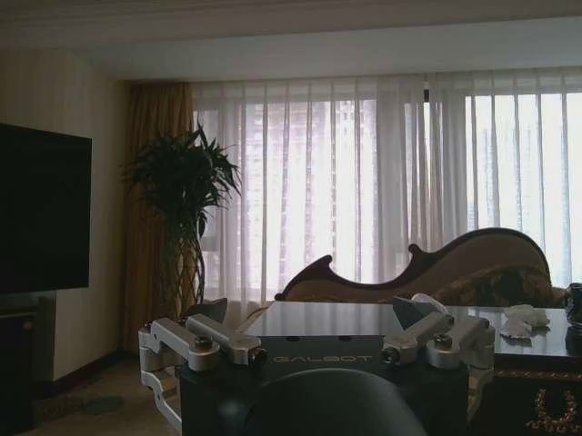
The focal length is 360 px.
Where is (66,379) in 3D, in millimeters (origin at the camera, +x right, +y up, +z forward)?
(-1489, -1042, 2331)

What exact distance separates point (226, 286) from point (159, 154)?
1.277 m

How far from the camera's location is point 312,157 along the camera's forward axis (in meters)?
2.936

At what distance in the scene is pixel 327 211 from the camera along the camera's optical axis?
9.525 feet

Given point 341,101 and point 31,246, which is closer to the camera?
point 31,246

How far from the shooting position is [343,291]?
225.2 centimetres

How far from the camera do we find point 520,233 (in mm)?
2204

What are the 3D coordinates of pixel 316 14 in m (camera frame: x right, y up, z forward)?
(0.139, 1.217, 2.095)

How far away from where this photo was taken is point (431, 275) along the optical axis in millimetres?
2213

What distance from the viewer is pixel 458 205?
282.1cm

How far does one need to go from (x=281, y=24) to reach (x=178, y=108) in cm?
120.5

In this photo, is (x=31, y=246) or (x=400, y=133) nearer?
(x=31, y=246)

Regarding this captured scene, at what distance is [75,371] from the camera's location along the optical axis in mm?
2418

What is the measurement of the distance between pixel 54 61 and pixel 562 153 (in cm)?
366.8

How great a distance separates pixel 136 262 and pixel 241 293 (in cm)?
88.3

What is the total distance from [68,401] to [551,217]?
11.758 ft

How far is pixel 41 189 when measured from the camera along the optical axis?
79.72 inches

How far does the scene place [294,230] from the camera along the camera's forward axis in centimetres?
292.5

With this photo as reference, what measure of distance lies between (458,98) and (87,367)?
346.1 centimetres

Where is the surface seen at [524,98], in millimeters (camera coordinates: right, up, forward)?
(1814, 963, 2799)
